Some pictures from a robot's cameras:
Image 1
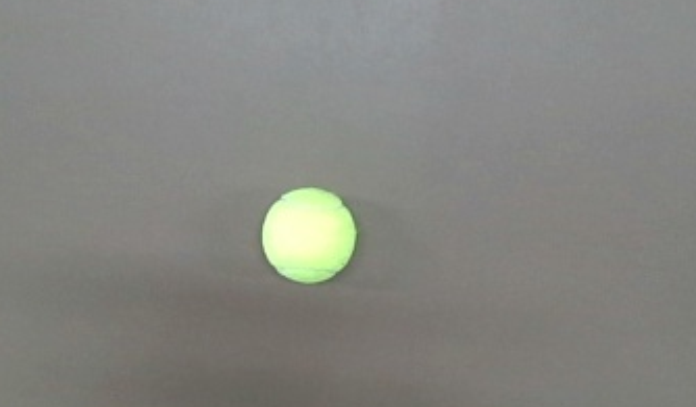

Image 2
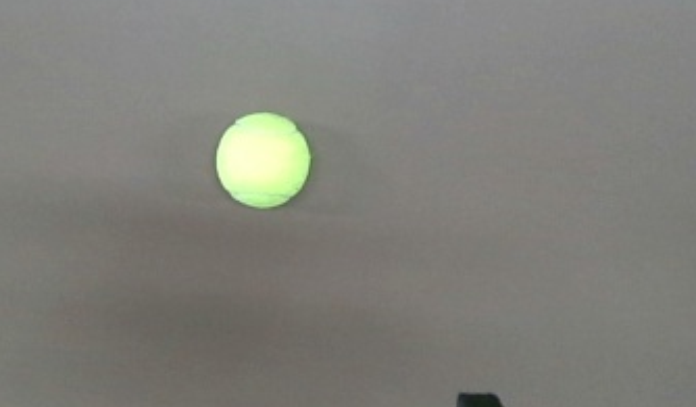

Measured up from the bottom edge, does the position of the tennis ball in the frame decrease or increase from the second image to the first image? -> decrease
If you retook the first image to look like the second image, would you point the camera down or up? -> down
